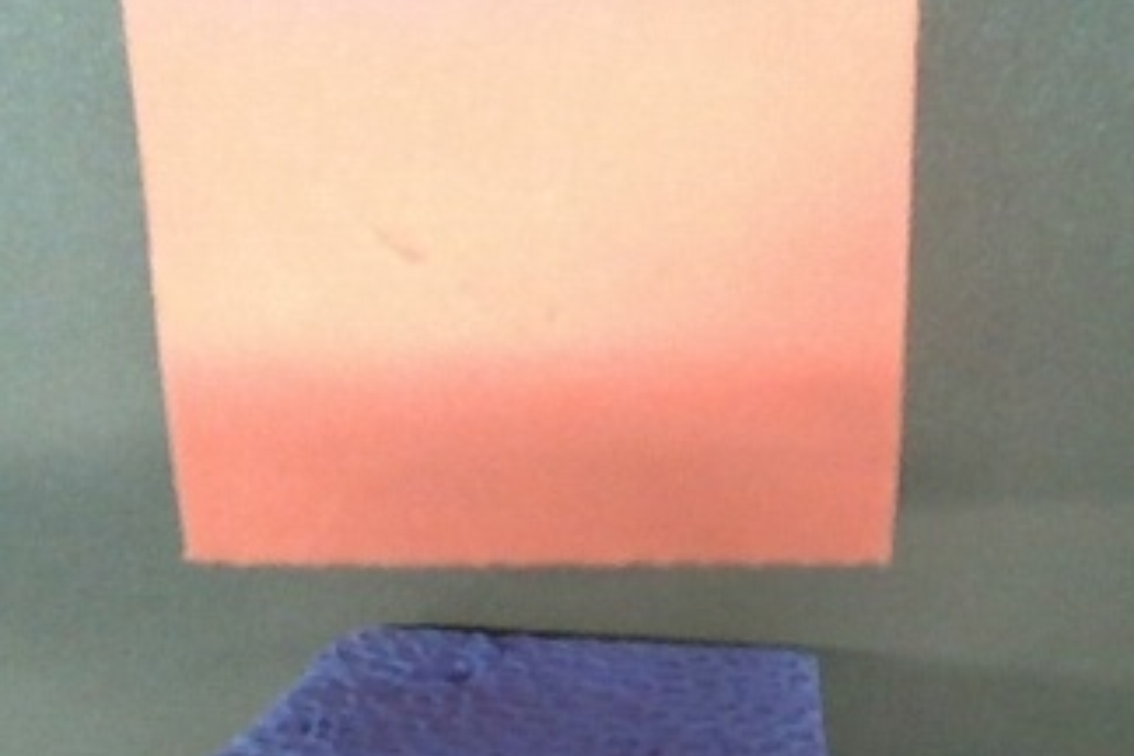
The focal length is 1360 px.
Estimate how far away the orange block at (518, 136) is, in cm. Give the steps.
Actual size ≈ 5.8 cm
Endpoints: (138, 136), (911, 136)
Apparent size = 911 - 138 = 773 px
Distance = focal length * actual size / apparent size = 1360 * 5.8 / 773 = 10.2 cm
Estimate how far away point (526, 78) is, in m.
0.099
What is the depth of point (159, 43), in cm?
10.1
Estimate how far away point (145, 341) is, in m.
0.170
